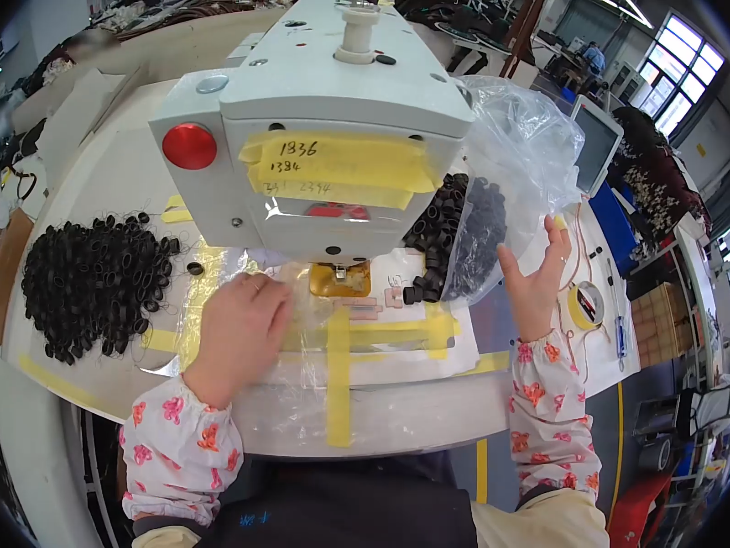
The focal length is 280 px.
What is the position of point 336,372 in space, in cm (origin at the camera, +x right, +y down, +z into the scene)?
(-3.0, 10.5, 28.6)

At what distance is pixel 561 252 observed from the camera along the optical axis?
25.6 centimetres

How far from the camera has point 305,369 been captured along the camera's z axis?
0.277 m

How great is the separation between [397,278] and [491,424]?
0.228 m

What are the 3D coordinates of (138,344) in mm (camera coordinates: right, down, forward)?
(-277, 88, 252)

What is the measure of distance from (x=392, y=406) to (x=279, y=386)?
0.125 metres

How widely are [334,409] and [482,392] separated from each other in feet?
0.602

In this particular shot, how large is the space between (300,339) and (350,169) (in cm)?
21.4

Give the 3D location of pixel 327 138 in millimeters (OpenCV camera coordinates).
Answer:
(-16, -57, 108)

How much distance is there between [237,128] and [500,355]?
37.6cm

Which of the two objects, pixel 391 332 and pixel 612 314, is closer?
pixel 391 332

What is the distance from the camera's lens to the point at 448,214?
376 millimetres

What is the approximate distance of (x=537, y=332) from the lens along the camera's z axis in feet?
0.862

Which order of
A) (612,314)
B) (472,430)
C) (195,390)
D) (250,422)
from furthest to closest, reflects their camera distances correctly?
(612,314) → (472,430) → (250,422) → (195,390)

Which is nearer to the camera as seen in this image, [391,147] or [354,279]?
[391,147]

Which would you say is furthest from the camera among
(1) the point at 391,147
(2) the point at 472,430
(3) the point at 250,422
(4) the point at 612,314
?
(4) the point at 612,314

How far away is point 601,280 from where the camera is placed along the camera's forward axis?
0.461 metres

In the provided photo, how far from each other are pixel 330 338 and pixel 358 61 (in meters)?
0.263

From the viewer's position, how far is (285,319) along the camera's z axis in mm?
256

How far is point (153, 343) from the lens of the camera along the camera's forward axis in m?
0.257

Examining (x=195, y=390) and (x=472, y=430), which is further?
(x=472, y=430)

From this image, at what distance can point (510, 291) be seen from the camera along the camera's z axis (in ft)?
0.896

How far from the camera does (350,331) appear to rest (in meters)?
0.310
